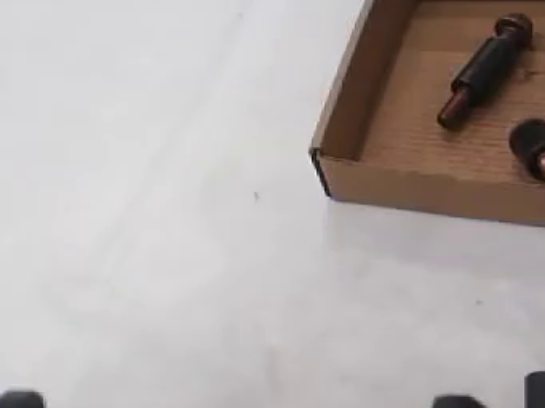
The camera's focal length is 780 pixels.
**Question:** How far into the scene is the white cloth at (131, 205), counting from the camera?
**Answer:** 17.4 in.

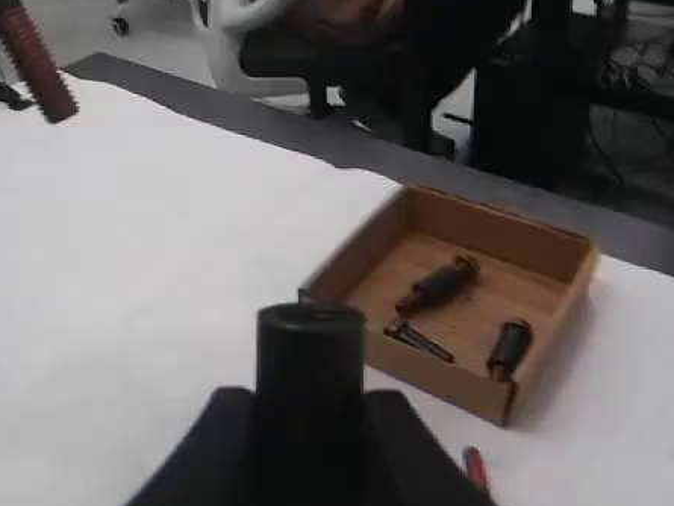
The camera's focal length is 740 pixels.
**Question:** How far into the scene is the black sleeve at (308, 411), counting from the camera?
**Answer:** 4.4 in.

